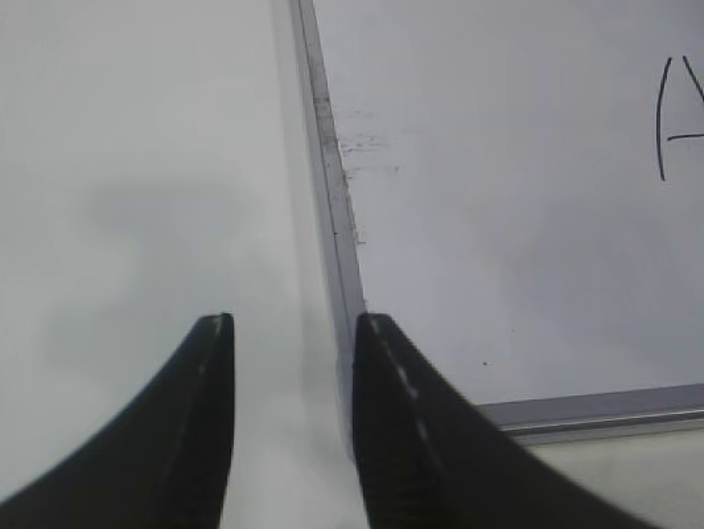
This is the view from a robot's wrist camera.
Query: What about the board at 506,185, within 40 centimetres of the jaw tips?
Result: yes
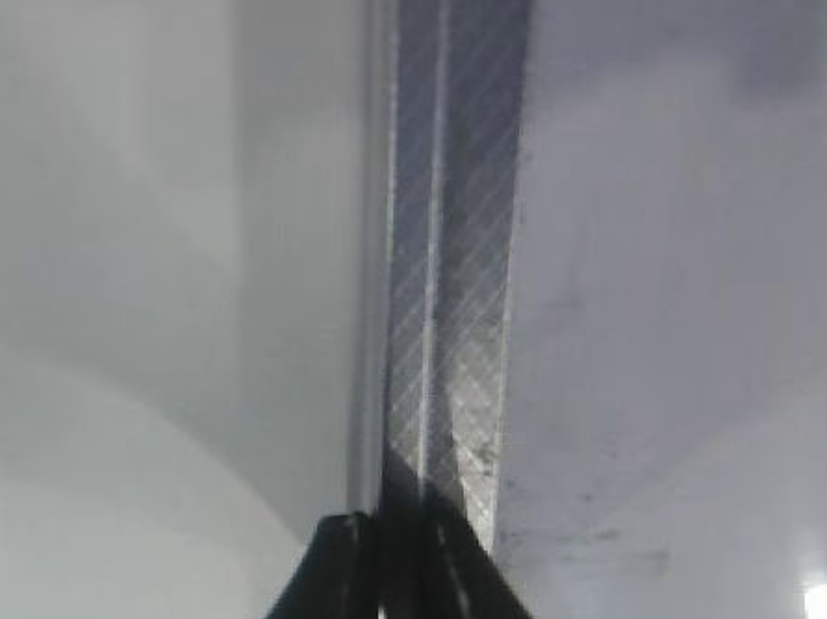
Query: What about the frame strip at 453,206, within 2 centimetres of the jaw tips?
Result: no
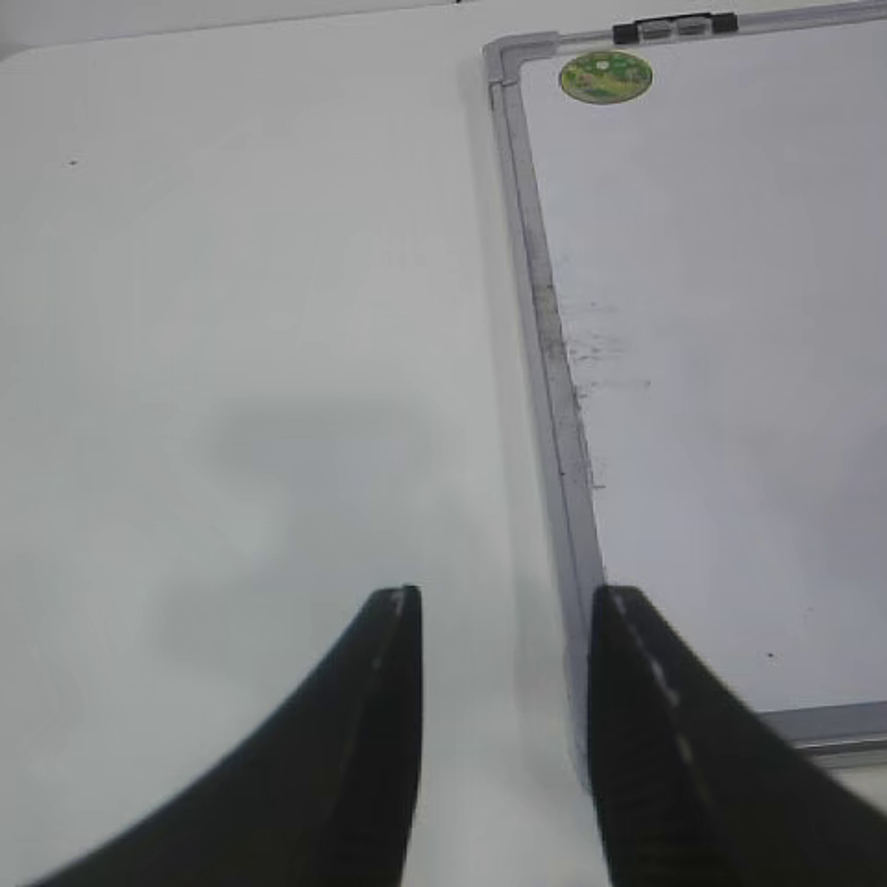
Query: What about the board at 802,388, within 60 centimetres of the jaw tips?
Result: yes
